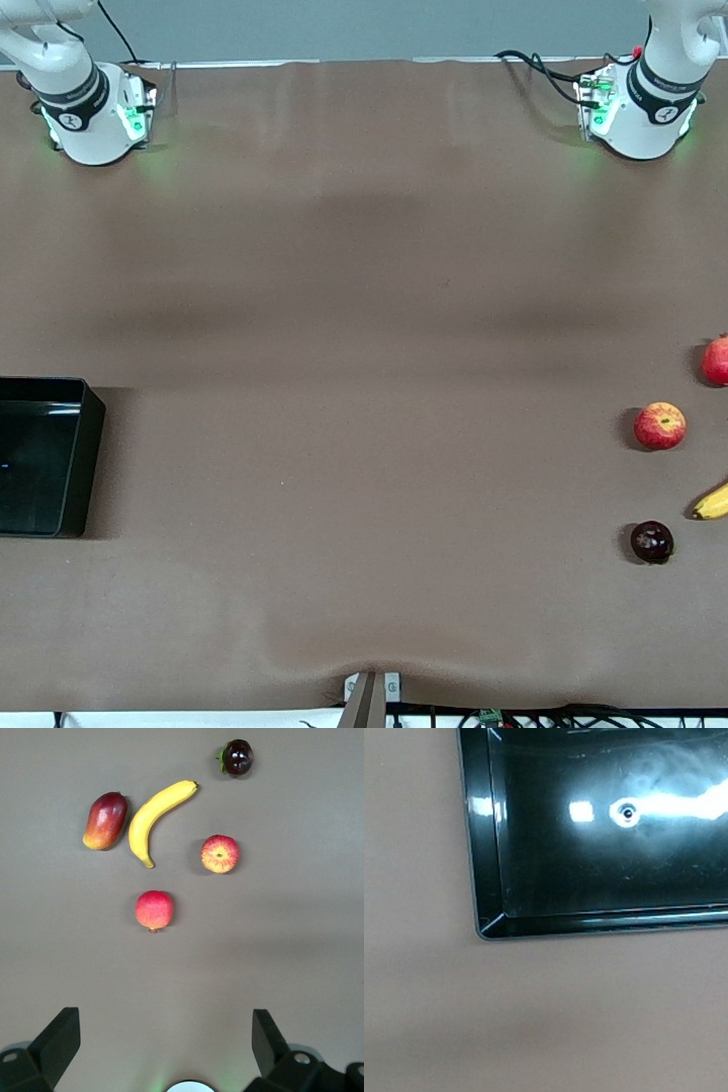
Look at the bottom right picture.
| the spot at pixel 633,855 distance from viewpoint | 0.611 m |
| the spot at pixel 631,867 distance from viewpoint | 0.612 m |
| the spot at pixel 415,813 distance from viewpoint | 0.632 m |
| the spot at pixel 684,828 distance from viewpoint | 0.602 m |
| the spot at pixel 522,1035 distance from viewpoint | 0.644 m |
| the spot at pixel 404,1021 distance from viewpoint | 0.659 m |
